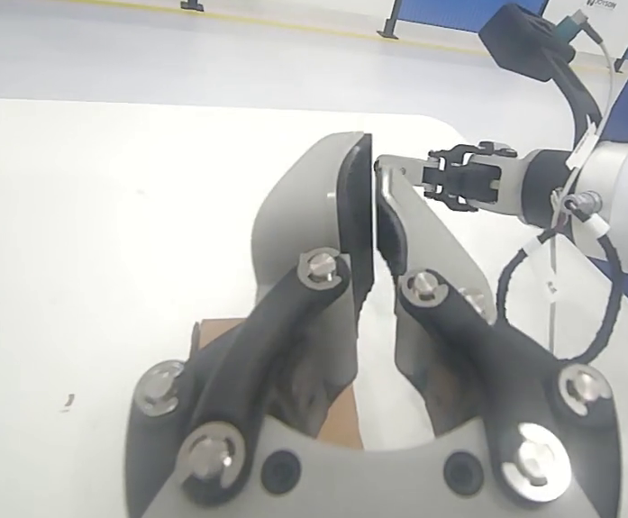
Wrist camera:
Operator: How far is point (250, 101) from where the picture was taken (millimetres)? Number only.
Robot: 2007
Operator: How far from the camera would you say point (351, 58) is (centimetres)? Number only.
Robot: 273.4
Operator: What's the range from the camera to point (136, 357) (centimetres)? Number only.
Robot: 32.4
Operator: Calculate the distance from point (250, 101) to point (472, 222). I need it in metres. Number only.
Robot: 1.731
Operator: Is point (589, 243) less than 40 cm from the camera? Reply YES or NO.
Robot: YES
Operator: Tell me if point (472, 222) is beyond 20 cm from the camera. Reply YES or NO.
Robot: YES
